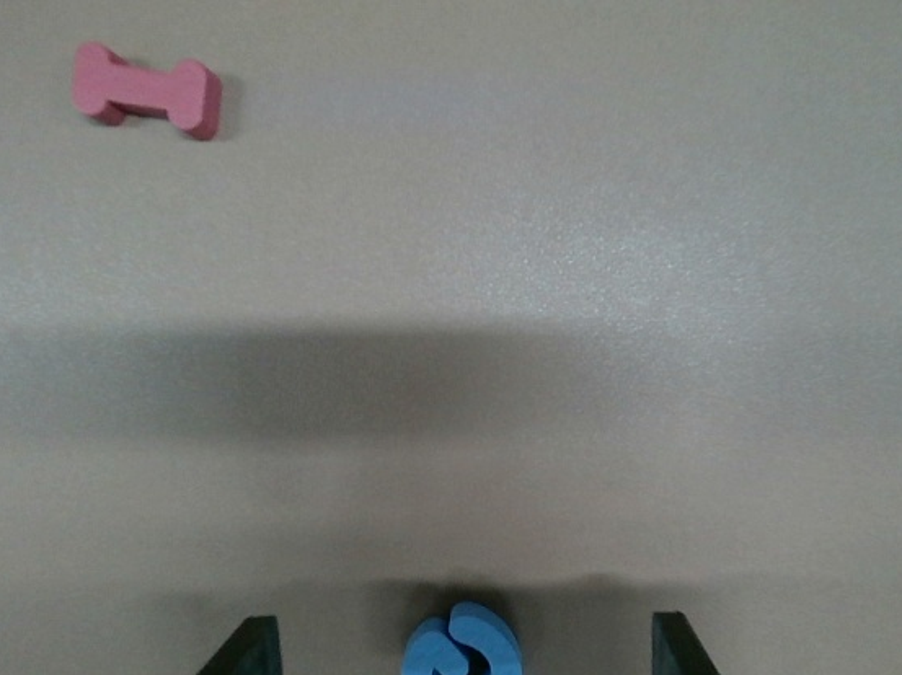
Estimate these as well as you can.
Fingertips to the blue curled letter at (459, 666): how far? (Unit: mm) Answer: 14
